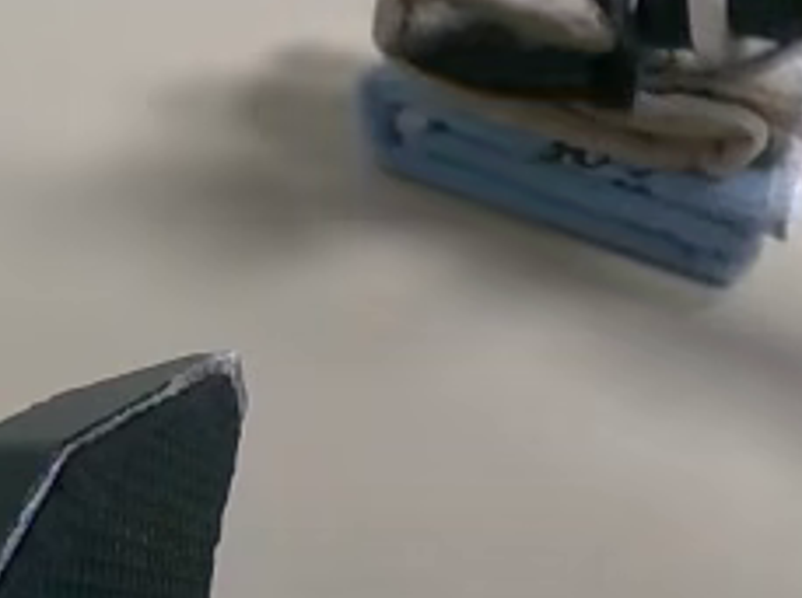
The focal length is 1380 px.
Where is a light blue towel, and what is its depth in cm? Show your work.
Pixel: (702, 225)
Endpoints: (365, 130), (783, 233)
Apparent span = sqrt((783 - 365)^2 + (233 - 130)^2) = 431 px
True span: about 15.1 cm
Depth = focal length * true span / apparent span = 1380 * 15.1 / 431 = 48.3 cm
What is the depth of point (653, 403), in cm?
39.1
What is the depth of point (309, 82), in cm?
54.7
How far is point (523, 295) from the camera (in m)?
0.430
